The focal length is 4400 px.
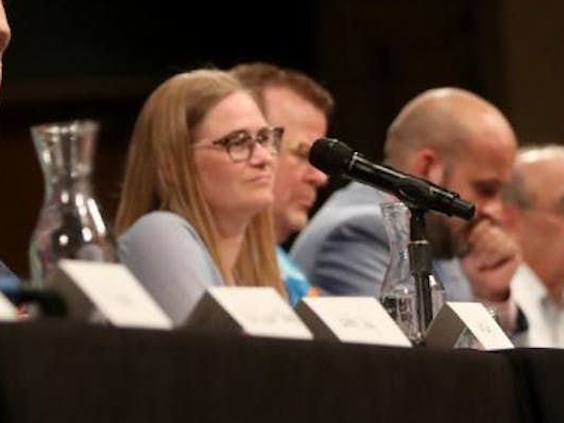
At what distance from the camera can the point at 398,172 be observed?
20.0 ft

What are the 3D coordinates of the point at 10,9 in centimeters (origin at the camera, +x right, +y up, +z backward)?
(-136, 102, -2208)

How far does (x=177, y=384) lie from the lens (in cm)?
380

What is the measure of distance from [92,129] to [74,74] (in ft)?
57.5

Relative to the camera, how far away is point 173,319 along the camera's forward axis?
6.82m

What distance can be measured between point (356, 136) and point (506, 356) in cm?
1447

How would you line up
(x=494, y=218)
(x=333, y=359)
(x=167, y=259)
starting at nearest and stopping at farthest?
(x=333, y=359)
(x=167, y=259)
(x=494, y=218)

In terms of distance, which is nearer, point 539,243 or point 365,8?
point 539,243

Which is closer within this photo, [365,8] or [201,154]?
[201,154]

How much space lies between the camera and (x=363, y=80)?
64.8 ft

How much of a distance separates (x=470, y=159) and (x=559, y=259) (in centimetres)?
132

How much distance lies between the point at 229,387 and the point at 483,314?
1.62m

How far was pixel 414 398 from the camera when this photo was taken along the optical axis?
4.60m

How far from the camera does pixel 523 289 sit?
10.7 metres

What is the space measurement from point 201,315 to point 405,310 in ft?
6.42

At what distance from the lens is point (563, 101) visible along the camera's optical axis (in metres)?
18.4

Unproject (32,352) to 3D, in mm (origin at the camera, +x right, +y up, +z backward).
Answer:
(-195, -111, -3443)

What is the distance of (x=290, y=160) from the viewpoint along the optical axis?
951 cm

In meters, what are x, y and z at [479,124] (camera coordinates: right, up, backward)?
(0.43, 0.19, -9.60)

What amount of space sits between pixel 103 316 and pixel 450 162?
5.70 meters

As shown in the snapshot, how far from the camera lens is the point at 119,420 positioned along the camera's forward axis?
3652 millimetres

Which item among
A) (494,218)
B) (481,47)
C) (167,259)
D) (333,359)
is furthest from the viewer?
(481,47)
